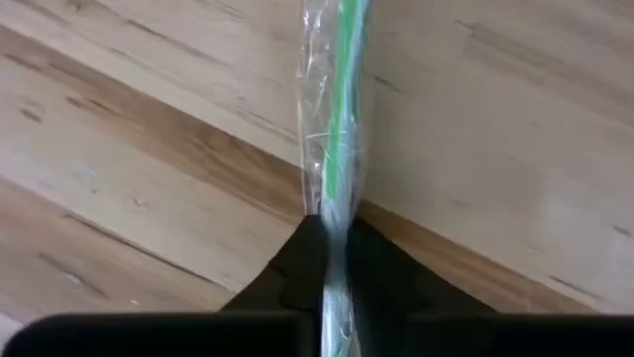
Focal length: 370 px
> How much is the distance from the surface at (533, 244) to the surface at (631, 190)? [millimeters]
28 mm
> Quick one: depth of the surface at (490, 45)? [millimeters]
96 mm
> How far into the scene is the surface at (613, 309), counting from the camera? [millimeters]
105 mm
